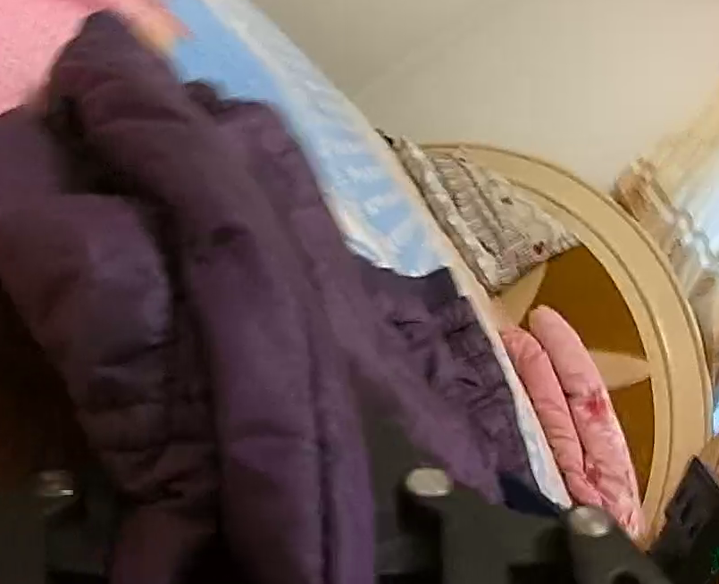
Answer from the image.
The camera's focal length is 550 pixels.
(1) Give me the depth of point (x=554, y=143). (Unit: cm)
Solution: Maybe 186.3 cm.
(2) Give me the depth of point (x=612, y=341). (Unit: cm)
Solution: Maybe 137.5 cm.
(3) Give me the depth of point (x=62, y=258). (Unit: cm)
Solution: Maybe 7.6 cm.
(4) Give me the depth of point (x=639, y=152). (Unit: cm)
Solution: Maybe 168.1 cm.
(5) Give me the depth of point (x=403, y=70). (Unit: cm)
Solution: Maybe 234.8 cm.
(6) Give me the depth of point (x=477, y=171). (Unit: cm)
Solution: Maybe 173.0 cm.
